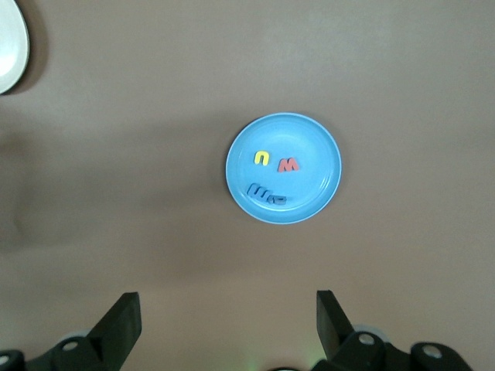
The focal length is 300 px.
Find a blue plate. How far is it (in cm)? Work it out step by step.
Pixel: (284, 162)
Edges: (226, 168), (341, 168)
Apparent size = 341 - 226 = 115 px
Physical size ≈ 19.7 cm
Depth = focal length * physical size / apparent size = 300 * 19.7 / 115 = 51.4 cm
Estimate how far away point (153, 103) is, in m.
0.505
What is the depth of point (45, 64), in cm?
48.9
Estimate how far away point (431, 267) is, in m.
0.591
